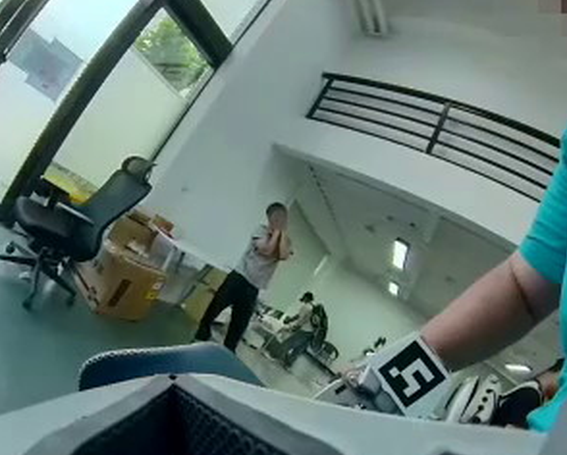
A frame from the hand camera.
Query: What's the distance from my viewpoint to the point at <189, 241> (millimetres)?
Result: 3174 mm
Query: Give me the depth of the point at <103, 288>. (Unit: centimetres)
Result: 177 cm
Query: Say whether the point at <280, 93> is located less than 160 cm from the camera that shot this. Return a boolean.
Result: false
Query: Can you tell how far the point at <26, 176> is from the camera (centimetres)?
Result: 170 cm
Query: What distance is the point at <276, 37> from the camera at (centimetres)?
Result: 308 cm
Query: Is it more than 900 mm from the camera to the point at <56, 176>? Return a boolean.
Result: true
